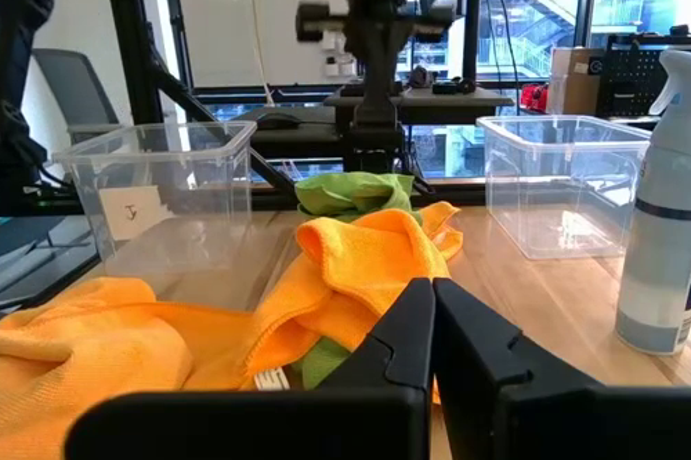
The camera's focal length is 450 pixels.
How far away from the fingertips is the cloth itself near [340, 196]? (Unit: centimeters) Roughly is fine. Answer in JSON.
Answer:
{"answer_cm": 33}
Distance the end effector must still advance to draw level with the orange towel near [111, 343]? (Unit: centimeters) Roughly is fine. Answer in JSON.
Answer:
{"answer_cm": 16}
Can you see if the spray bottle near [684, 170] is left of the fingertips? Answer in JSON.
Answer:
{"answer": false}
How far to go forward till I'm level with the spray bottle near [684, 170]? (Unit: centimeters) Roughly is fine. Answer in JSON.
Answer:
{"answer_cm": 23}
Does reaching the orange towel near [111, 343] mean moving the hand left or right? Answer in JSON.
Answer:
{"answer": "left"}
